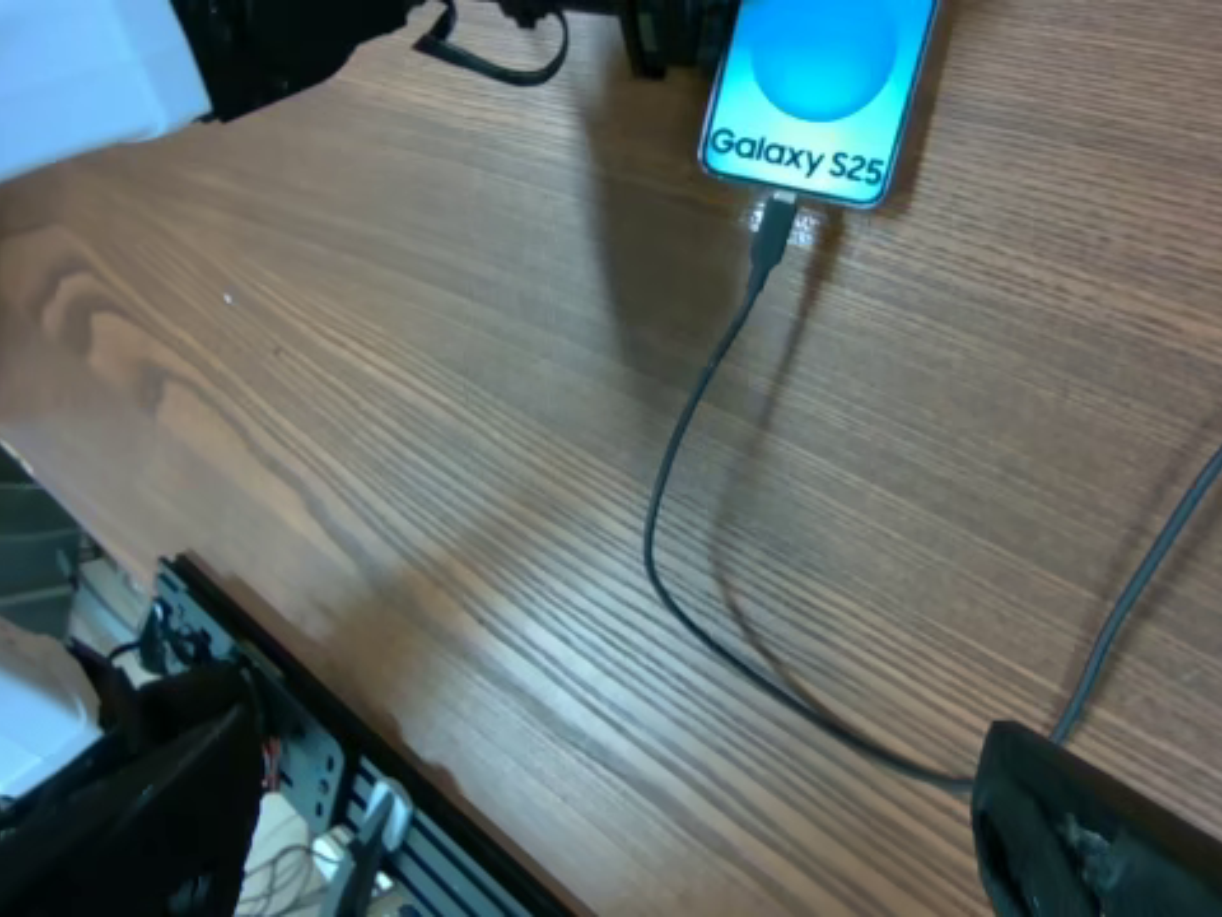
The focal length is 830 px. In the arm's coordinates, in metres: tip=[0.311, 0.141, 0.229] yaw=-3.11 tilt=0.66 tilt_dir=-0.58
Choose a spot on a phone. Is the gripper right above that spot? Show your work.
Phone: pixel (821, 62)
Where the gripper would land: (981, 520)
Offset right in the image ≈ -0.053 m
Offset up in the image ≈ 0.163 m
Image right, in the arm's axes = (cos(yaw), sin(yaw)) = (cos(-3.11), sin(-3.11)) = (-1.000, -0.032)
Image up, in the arm's axes = (-sin(yaw), cos(yaw)) = (0.032, -1.000)
Move = offset right × image right + offset up × image up = -0.053 × (-1.000, -0.032) + 0.163 × (0.032, -1.000) = (0.058, -0.161) m
Target = tip + move = (0.311, 0.141) + (0.058, -0.161) = (0.369, -0.020) m
Distance to move = √(0.058² + (-0.161)²) = 0.171 m
Lined up (within 0.02 m)? 0.171 ≥ 0.02, so no
